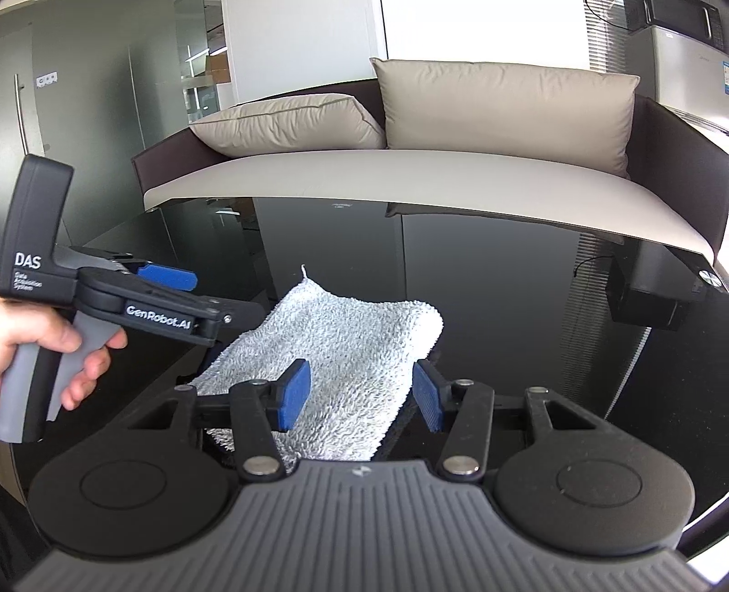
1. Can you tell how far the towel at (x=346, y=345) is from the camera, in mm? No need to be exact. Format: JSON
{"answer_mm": 228}
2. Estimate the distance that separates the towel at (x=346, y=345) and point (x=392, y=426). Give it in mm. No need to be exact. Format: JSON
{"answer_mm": 65}
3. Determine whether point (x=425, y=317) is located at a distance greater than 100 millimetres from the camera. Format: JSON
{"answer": true}
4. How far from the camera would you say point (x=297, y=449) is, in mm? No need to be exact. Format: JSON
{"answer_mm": 147}
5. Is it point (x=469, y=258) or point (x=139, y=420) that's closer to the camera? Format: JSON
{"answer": "point (x=139, y=420)"}
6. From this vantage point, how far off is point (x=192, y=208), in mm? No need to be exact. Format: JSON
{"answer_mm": 718}
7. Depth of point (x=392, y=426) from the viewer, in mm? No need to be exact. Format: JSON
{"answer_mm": 190}
